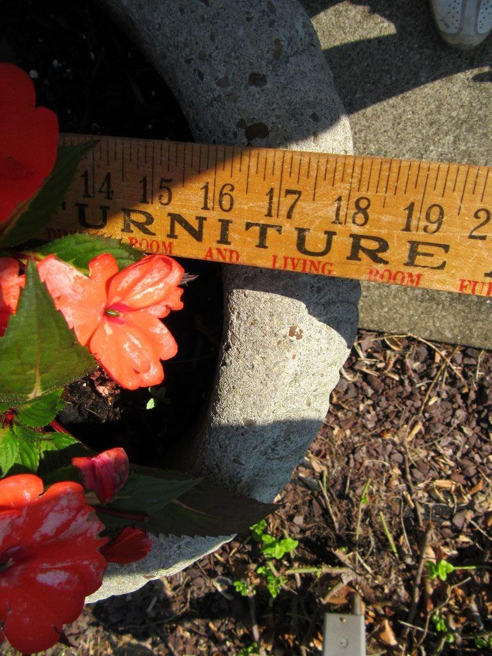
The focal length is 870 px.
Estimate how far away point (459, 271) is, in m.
0.368
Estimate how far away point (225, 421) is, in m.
0.378
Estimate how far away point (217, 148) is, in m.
0.365
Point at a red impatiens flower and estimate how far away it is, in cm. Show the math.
Position in the image: (119, 312)
Endpoints: (50, 255), (166, 359)
Span in the image = √((166 − 50)² + (359 − 255)²) = 156 px
True span ≈ 5.7 cm
Depth = focal length × true span / span in the image = 870 × 5.7 / 156 = 31.8 cm
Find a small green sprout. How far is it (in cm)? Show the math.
Position in the image: (272, 542)
Endpoints: (250, 528), (291, 552)
Span in the image = √((291 − 250)² + (552 − 528)²) = 48 px
True span ≈ 2.8 cm
Depth = focal length × true span / span in the image = 870 × 2.8 / 48 = 50.8 cm
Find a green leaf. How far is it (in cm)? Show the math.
Position in the image: (186, 507)
Endpoints: (99, 509), (271, 512)
Span in the image = √((271 − 99)² + (512 − 509)²) = 172 px
True span ≈ 7.2 cm
Depth = focal length × true span / span in the image = 870 × 7.2 / 172 = 36.4 cm
